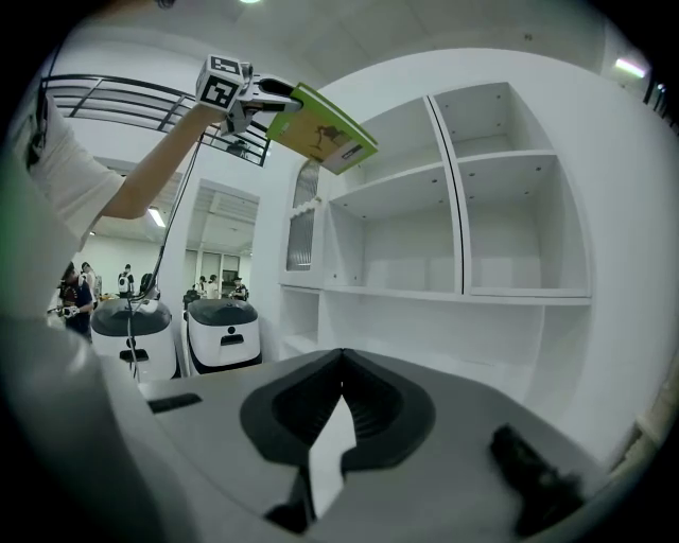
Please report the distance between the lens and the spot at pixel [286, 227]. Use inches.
That's 28.3 in.
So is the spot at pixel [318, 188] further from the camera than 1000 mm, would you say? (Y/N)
N.
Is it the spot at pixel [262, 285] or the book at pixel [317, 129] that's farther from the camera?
Probably the spot at pixel [262, 285].
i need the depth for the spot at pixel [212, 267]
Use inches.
It's about 137.9 in away.
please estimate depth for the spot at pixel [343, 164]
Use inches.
That's 16.9 in.
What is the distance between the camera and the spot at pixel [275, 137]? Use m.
Close to 0.308 m.
